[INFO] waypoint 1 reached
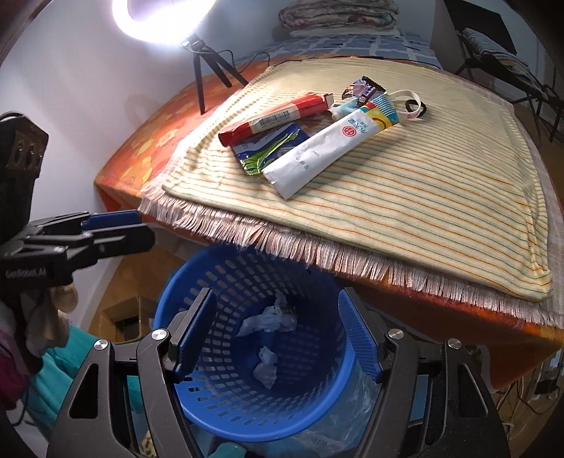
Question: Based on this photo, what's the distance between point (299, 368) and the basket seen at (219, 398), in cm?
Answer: 19.4 centimetres.

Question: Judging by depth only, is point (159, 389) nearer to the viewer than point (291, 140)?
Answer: Yes.

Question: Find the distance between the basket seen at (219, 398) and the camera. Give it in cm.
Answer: 23.1 centimetres.

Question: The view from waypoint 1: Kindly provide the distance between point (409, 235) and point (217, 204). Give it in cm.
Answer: 19.0 centimetres.

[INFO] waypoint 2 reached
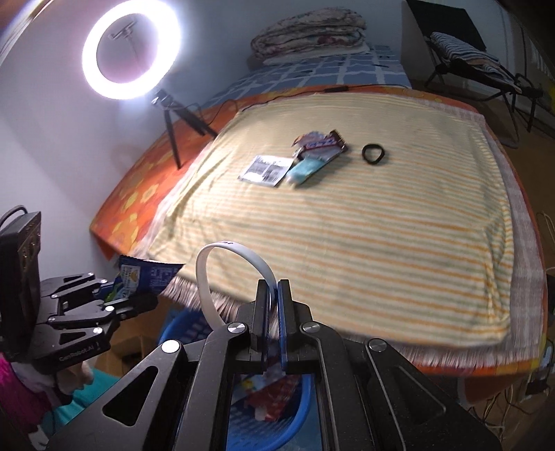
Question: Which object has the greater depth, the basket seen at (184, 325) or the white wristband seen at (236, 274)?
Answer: The basket.

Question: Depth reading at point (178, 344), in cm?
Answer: 6.6 centimetres.

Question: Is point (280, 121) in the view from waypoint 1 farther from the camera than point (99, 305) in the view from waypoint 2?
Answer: Yes.

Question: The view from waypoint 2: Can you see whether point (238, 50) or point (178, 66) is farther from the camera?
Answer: Point (238, 50).

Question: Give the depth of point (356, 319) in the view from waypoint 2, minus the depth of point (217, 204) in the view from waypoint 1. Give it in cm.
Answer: -5.6 centimetres.

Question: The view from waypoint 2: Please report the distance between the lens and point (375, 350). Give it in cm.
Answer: 6.2 centimetres.

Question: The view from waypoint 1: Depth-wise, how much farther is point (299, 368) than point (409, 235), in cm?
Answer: 21.9 centimetres.

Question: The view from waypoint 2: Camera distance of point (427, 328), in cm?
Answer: 14.1 centimetres.

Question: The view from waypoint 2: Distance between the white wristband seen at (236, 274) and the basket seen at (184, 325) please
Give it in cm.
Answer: 16.0 centimetres.

